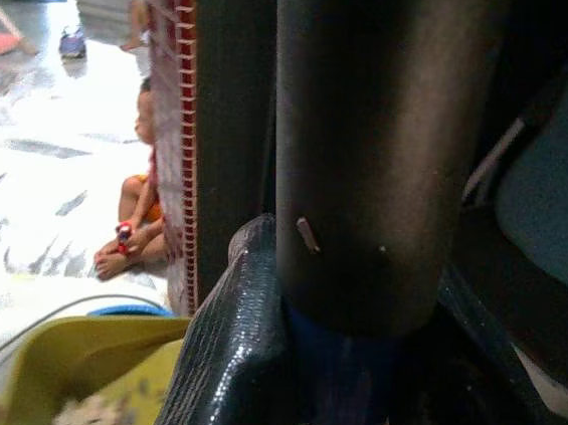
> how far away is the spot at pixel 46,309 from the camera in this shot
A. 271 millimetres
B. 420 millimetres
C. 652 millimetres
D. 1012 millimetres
D.
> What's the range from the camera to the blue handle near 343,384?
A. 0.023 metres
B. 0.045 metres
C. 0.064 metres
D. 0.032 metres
C.
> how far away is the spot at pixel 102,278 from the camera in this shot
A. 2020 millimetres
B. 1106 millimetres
B.
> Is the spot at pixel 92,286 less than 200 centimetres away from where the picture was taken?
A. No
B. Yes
B.
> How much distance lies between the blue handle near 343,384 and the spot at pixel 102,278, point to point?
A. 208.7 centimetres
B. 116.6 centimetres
B.
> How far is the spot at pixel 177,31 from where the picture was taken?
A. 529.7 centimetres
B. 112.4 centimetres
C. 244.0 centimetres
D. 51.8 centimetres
D.
